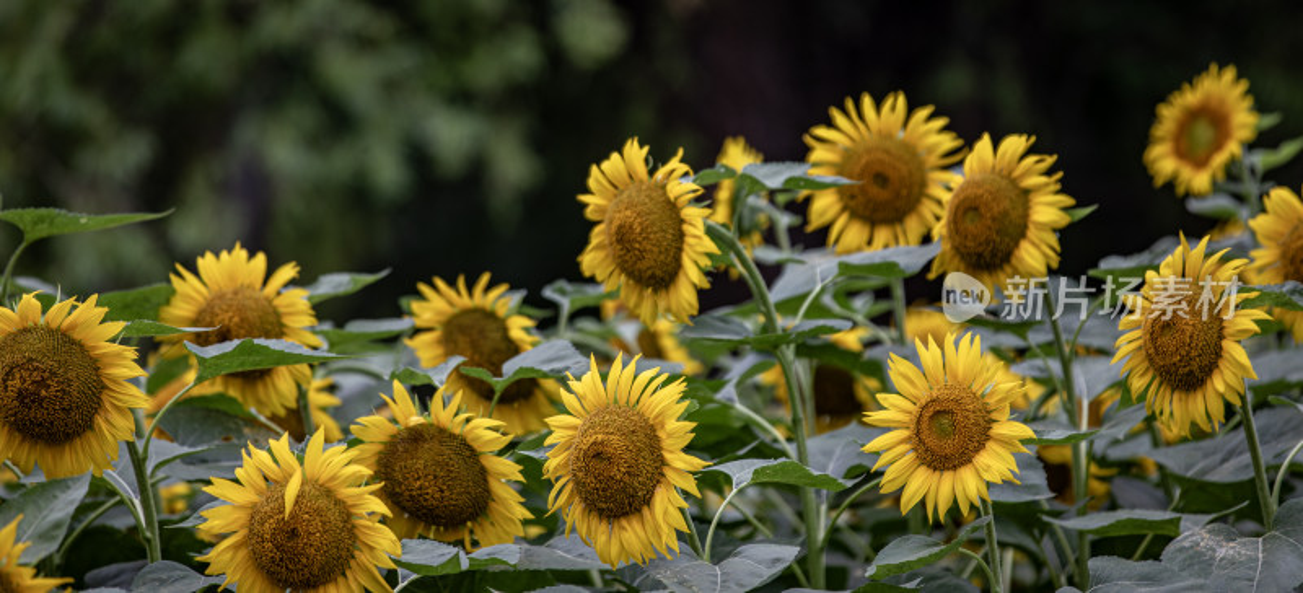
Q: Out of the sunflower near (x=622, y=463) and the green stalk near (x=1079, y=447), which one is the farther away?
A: green stalk
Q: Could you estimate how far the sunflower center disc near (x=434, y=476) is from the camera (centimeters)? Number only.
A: 154
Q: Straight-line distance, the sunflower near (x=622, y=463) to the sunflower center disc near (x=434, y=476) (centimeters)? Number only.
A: 18
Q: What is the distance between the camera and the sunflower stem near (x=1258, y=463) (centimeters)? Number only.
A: 158
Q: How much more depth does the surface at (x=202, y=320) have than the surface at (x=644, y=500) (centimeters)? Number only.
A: 24
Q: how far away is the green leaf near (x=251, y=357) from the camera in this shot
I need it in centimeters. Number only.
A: 156
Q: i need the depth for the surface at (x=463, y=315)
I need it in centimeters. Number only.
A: 184
